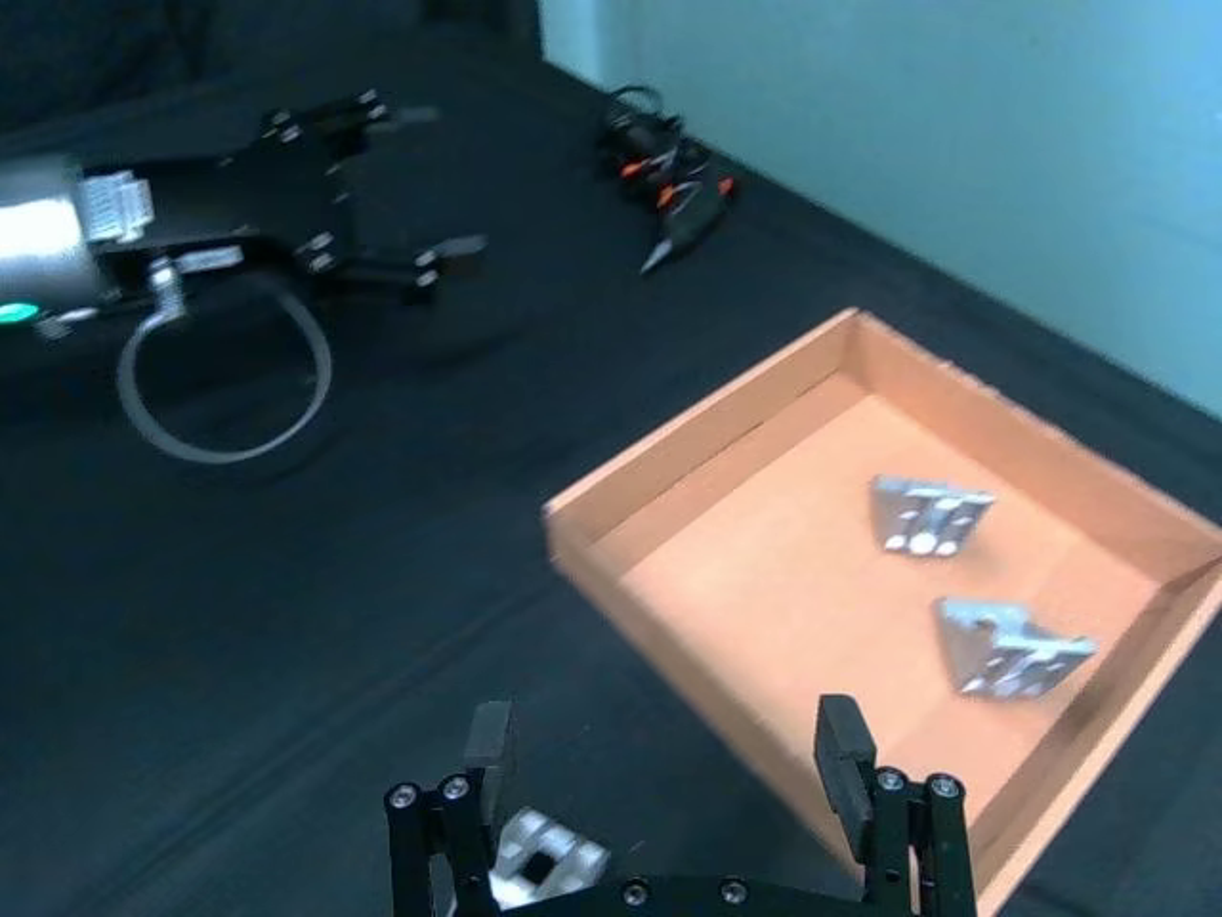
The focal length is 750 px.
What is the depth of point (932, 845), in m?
0.123
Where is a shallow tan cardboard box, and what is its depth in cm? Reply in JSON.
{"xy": [722, 543], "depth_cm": 34.0}
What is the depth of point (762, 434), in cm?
38.4
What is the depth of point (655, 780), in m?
0.274
